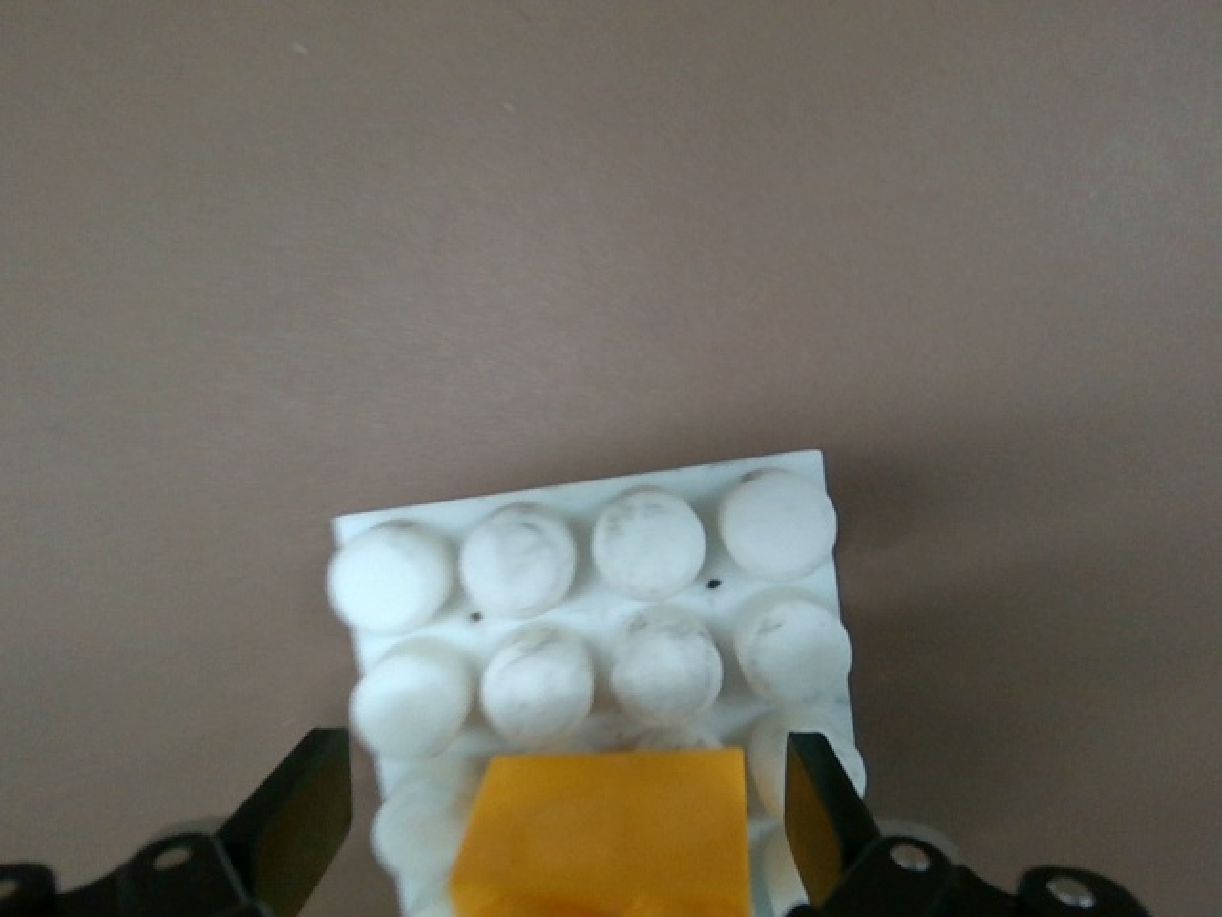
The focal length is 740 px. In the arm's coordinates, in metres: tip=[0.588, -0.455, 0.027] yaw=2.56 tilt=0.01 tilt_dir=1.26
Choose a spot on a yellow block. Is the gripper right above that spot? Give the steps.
Yellow block: at (613, 831)
Going straight down, the gripper lands at: (574, 718)
Offset right in the image ≈ 0.010 m
Offset up in the image ≈ -0.015 m
Image right, in the arm's axes = (cos(yaw), sin(yaw)) = (cos(2.56), sin(2.56)) = (-0.836, 0.549)
Image up, in the arm's axes = (-sin(yaw), cos(yaw)) = (-0.549, -0.836)
Move = offset right · image right + offset up · image up = 0.010 · (-0.836, 0.549) + (-0.015) · (-0.549, -0.836) = (0.000, 0.018) m
Target = tip + move = (0.588, -0.455) + (0.000, 0.018) = (0.588, -0.437) m
Distance to move = √(0.000² + 0.018²) = 0.018 m
Lined up (within 0.02 m)? 0.018 < 0.02, so yes
